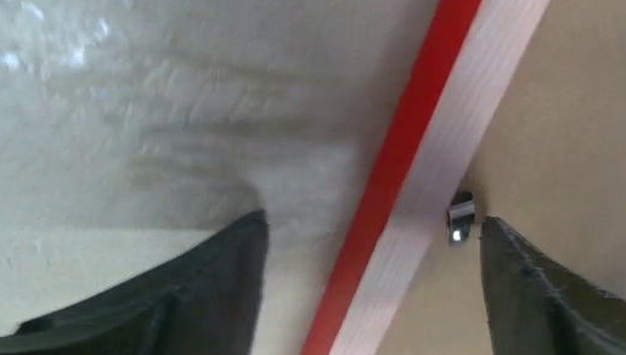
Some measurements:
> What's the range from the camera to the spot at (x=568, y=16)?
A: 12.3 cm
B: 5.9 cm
A
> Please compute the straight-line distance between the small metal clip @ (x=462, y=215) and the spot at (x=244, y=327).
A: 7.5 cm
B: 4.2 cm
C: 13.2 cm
A
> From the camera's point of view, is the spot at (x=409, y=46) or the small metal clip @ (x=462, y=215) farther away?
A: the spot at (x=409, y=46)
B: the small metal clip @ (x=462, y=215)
B
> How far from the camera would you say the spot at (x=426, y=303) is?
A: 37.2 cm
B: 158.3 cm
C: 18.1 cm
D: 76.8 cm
C
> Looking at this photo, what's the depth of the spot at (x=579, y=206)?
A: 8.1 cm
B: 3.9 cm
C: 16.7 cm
C
